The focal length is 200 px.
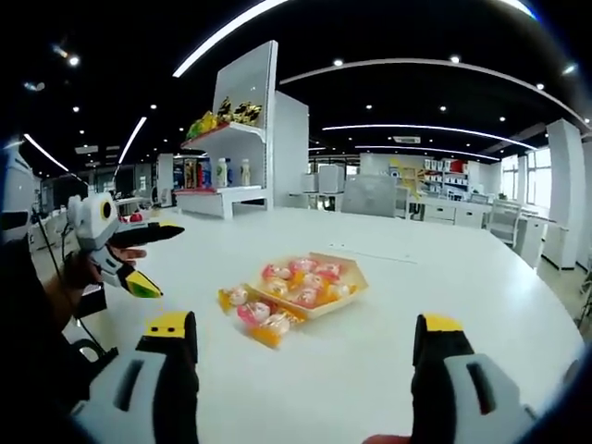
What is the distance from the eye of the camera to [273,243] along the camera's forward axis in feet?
2.07

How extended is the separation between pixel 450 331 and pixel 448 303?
29.5cm

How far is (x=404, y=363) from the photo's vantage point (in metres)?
0.17

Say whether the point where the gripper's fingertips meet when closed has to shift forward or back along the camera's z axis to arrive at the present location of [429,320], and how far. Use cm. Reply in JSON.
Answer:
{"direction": "back", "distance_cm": 4.9}

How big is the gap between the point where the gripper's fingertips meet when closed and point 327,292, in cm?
18.7

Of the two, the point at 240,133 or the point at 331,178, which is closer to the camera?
the point at 240,133

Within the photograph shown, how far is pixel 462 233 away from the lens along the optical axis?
0.69m

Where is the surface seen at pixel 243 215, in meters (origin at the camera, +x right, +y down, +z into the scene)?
(-0.355, -0.043, 1.111)

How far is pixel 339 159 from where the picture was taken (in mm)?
5264

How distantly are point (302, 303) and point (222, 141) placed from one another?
1241 millimetres

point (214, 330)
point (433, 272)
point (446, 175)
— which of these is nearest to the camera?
point (214, 330)

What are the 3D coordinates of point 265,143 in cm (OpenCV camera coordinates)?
(-24.4, -50.8, 116.1)

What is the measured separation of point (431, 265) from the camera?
430 millimetres

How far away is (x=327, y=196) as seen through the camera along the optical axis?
276.2 centimetres

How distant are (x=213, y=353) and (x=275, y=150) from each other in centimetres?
296.2

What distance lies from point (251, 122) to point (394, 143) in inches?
218.25

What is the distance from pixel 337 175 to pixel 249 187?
1.70 m

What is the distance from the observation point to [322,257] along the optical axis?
43.9 cm

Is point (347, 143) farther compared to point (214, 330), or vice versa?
point (347, 143)

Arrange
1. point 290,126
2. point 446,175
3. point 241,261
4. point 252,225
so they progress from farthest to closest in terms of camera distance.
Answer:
point 446,175 > point 290,126 > point 252,225 > point 241,261

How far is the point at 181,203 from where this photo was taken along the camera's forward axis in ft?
4.17

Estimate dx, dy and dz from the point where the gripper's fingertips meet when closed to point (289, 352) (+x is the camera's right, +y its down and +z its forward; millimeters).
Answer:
(-30, 107, 77)

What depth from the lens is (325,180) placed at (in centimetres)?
265.8

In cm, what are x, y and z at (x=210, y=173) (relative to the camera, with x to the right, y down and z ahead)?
(-63.0, -33.6, 117.8)

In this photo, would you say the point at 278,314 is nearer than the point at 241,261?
Yes

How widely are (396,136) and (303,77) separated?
3870 mm

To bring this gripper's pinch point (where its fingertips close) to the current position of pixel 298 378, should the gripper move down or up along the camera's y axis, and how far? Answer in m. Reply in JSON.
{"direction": "down", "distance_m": 0.115}
